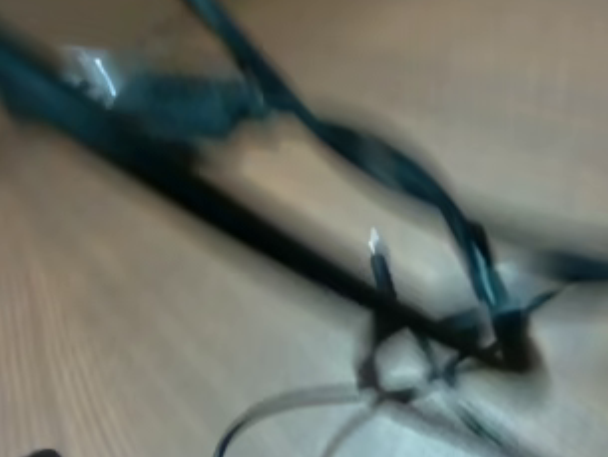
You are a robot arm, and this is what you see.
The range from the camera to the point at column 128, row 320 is 399 millimeters.
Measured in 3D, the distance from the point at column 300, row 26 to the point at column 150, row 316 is 326 millimeters.
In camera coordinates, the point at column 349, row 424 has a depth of 274 millimeters.
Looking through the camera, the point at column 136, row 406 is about 344 millimeters away.
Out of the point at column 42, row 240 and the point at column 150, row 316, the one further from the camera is the point at column 42, row 240.
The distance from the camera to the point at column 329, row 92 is 489 millimeters.
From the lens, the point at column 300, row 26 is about 600 millimeters away.
